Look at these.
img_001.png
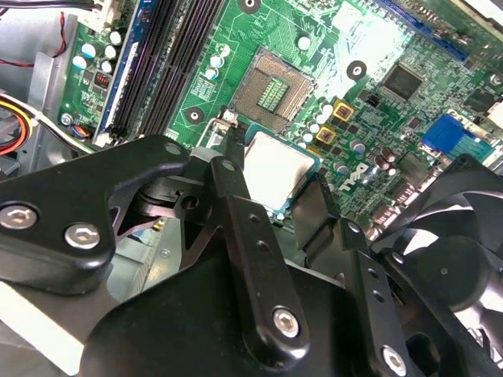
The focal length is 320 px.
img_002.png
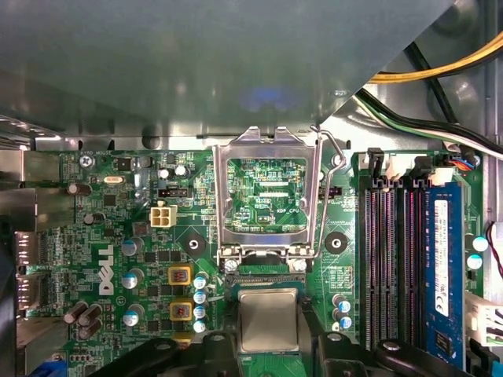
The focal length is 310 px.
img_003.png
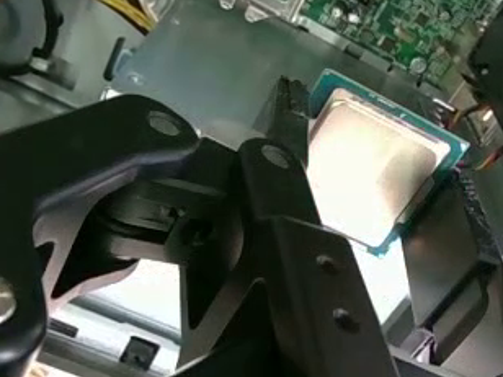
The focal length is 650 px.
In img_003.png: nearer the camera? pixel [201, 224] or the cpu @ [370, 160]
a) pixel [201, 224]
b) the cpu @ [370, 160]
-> a
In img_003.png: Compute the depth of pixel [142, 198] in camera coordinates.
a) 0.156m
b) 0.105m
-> b
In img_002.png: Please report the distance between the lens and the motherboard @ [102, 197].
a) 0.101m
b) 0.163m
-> b
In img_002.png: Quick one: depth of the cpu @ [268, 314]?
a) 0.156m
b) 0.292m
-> a
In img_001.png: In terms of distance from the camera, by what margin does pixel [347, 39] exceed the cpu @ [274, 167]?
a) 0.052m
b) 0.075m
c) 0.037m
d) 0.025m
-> c
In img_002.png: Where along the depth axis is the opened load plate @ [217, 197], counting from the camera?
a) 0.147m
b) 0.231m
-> a
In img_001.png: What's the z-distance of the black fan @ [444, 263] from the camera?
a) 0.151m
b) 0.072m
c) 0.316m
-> a
